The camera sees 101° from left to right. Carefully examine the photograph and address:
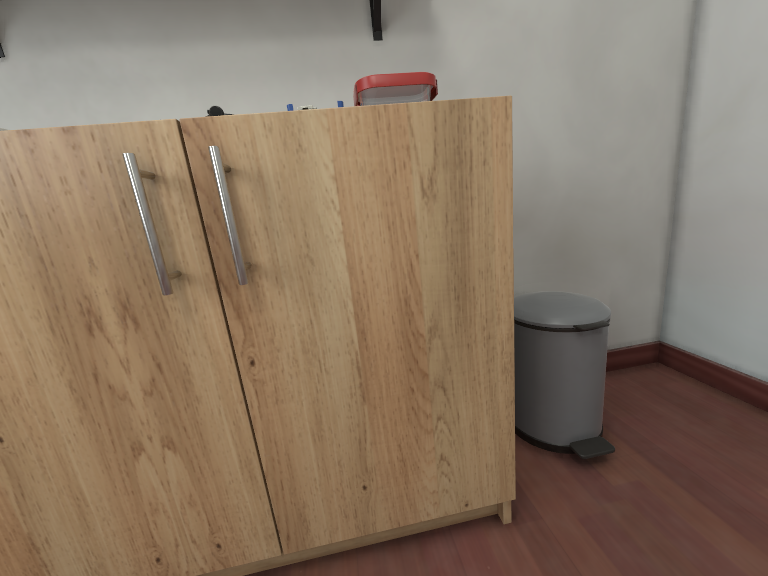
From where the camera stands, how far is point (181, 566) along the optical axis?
541 mm

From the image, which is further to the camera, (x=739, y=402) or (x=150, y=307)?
(x=739, y=402)

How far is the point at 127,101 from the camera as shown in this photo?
0.765 m

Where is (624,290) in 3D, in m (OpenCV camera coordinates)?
(0.836, 0.009, 1.103)

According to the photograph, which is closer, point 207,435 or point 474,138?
point 474,138

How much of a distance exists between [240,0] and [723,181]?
1385 mm

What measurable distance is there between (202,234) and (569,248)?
104.5cm

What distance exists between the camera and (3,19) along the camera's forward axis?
0.697 metres

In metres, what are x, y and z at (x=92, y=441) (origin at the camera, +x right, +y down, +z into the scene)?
(-0.432, 0.227, 0.470)

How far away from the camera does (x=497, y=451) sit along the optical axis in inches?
23.22

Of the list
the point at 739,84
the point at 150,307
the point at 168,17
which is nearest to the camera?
the point at 150,307

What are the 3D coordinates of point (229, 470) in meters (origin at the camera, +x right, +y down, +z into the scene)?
(-0.251, 0.296, 0.514)

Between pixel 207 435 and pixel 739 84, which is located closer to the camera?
pixel 207 435

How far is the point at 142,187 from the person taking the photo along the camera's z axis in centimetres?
37.2

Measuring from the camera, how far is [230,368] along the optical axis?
1.565ft

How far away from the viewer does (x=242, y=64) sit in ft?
2.571

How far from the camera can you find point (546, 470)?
2.551 feet

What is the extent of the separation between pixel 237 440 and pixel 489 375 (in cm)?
42.8

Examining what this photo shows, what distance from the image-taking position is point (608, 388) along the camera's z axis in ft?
3.486

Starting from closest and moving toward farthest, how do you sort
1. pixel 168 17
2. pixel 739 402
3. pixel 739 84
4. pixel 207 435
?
pixel 207 435 < pixel 168 17 < pixel 739 84 < pixel 739 402

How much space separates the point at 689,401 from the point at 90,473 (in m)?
1.451

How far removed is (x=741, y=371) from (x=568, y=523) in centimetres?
77.7

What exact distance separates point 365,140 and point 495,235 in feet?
0.788
